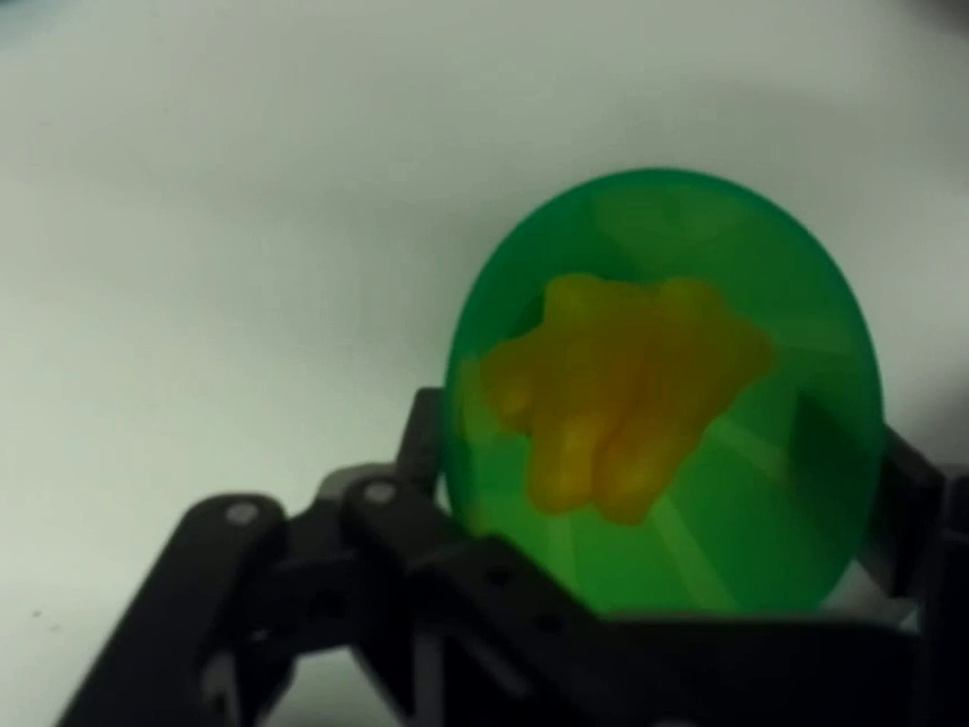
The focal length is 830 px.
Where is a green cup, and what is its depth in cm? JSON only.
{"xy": [742, 546], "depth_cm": 15.1}
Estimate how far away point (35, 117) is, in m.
0.211
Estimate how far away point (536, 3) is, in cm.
20.5
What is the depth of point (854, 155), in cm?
20.4
